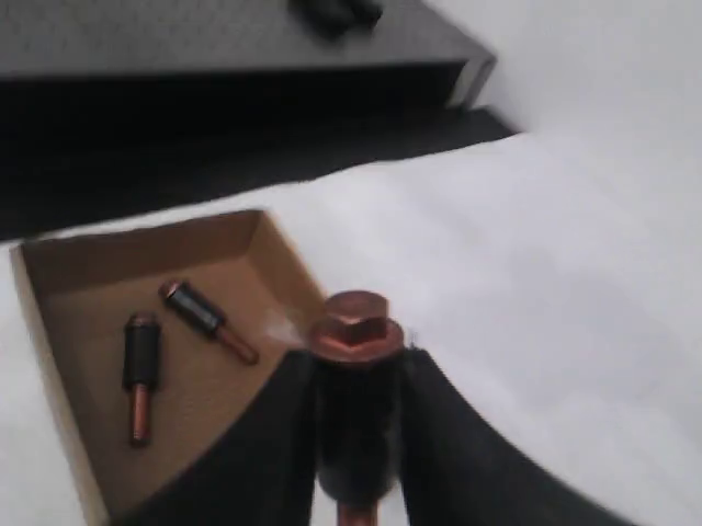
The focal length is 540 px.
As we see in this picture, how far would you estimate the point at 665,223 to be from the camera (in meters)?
0.53

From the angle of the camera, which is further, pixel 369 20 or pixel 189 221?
pixel 369 20

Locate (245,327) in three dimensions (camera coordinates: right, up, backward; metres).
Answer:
(-0.068, -0.056, -0.345)

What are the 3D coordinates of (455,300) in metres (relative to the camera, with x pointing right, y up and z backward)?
(0.082, -0.048, -0.425)

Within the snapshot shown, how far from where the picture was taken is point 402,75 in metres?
0.57

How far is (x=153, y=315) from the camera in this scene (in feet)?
1.07

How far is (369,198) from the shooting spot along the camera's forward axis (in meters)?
0.48

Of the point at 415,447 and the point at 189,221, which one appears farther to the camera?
the point at 189,221

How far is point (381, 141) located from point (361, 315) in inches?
18.62

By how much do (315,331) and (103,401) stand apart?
224 millimetres

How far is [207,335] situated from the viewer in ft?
1.08

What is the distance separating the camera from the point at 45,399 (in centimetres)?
27.1

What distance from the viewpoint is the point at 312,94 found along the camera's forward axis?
20.63 inches

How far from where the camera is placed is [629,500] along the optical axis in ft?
1.14

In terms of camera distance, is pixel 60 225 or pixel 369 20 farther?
pixel 369 20

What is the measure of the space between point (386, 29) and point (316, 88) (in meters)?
0.16

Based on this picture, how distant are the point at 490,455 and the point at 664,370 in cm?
44.7
